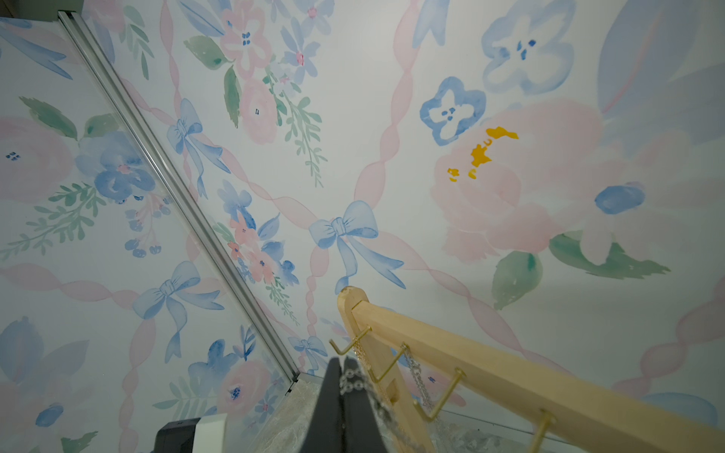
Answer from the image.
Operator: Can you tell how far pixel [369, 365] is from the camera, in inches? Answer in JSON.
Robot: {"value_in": 9.2}
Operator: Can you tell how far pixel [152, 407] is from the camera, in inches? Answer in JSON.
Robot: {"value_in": 20.7}
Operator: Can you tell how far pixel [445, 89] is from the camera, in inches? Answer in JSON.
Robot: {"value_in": 10.5}
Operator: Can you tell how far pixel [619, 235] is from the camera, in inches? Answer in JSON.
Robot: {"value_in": 9.6}
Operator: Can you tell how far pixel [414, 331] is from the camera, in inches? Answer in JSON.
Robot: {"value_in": 6.6}
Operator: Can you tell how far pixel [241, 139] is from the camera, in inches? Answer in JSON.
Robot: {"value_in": 17.9}
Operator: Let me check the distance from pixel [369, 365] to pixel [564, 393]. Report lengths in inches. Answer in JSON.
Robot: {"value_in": 6.3}
